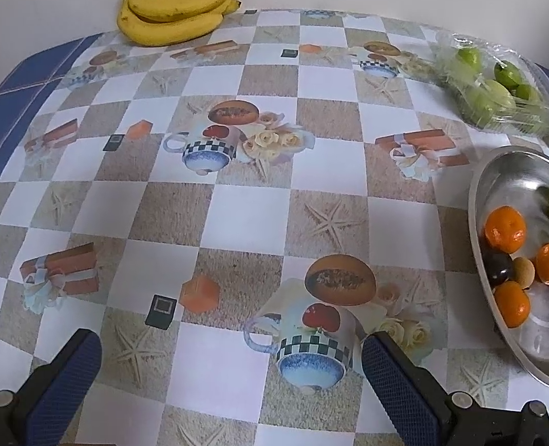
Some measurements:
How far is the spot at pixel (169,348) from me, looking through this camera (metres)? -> It's roughly 0.206 metres from the lens.
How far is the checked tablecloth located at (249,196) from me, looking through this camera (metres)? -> It's roughly 0.268 metres from the lens.
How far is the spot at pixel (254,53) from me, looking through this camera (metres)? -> It's roughly 0.376 metres from the lens.
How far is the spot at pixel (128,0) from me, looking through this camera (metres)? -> It's roughly 0.372 metres from the lens.
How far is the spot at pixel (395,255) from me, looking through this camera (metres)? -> It's roughly 0.238 metres from the lens.
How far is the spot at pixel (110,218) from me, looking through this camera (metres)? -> It's roughly 0.262 metres from the lens.
